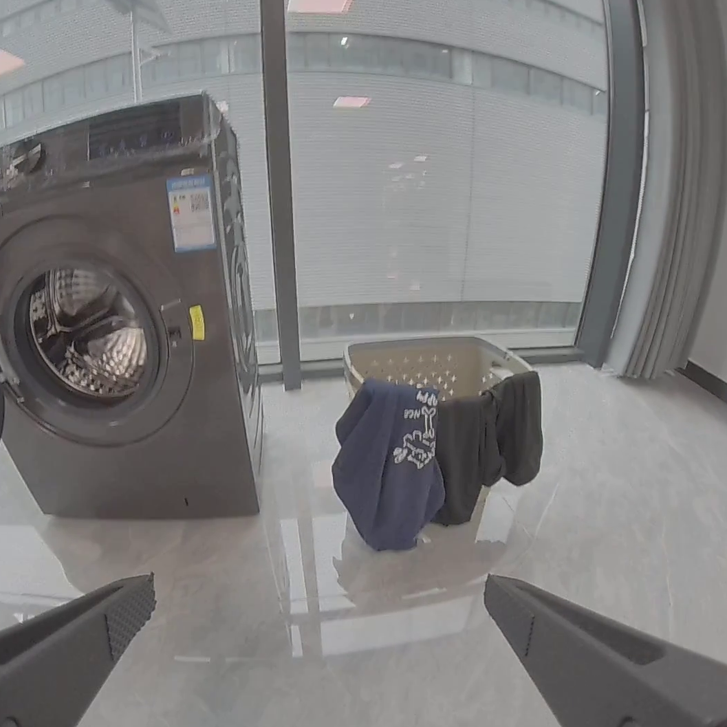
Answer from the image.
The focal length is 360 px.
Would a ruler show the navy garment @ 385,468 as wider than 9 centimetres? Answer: Yes
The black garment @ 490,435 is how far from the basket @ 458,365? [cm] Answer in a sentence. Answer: The vector from the basket @ 458,365 to the black garment @ 490,435 has a length of 28.3 centimetres.
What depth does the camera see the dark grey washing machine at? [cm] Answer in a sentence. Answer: Looking through the camera, the dark grey washing machine is about 49.9 centimetres away.
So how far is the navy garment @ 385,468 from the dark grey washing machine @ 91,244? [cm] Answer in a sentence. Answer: A straight line from the navy garment @ 385,468 to the dark grey washing machine @ 91,244 would be 62.8 centimetres long.
